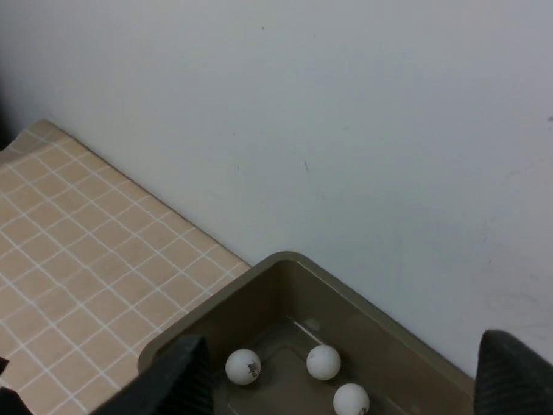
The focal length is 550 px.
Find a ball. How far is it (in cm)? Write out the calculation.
Pixel: (243, 363)
Edge pixels: (243, 348), (243, 384)
Apparent span = 384 - 348 = 36 px
True span: about 3.9 cm
Distance = focal length * true span / apparent span = 550 * 3.9 / 36 = 59.6 cm
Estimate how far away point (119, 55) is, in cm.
67.9
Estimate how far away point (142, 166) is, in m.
0.820
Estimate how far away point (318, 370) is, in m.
0.631
